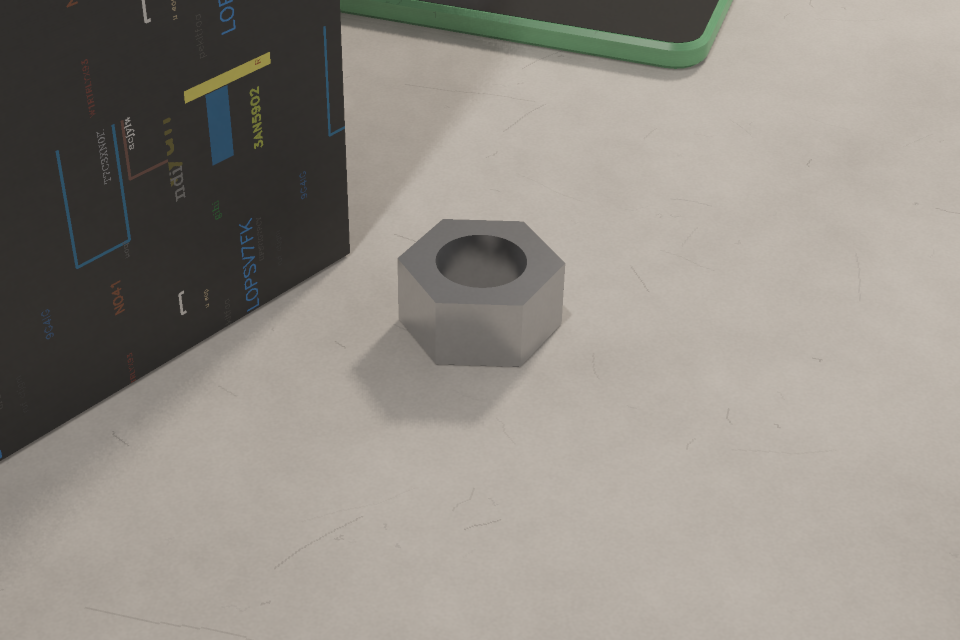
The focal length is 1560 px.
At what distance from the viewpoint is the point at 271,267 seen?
35.2 centimetres

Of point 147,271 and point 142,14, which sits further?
point 147,271

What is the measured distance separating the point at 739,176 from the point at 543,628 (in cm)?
16.4

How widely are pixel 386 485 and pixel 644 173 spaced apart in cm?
13.3

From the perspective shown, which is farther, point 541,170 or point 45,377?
point 541,170

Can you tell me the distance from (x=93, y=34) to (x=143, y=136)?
26mm

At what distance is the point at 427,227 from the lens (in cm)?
38.3

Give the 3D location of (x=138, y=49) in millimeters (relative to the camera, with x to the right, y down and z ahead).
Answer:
(-65, -51, 295)

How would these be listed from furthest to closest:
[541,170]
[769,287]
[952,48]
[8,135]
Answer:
[952,48] → [541,170] → [769,287] → [8,135]

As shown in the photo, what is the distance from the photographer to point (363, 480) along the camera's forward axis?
12.25 inches

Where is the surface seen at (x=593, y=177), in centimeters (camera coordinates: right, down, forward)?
(2.9, -3.7, 40.2)

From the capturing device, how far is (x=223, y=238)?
0.336m

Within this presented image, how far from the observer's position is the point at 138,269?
1.049 ft

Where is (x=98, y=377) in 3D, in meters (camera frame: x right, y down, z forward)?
(-0.079, 0.012, 0.324)

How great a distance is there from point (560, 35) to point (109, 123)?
188mm

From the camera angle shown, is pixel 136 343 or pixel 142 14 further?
pixel 136 343

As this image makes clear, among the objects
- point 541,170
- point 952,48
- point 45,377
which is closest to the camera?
point 45,377

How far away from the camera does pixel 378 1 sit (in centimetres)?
46.6

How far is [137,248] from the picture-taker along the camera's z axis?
31.7cm

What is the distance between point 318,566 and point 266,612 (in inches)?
0.56

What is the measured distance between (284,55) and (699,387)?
0.371 ft

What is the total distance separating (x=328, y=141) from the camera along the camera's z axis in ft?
1.144

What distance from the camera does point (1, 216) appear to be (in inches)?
11.28
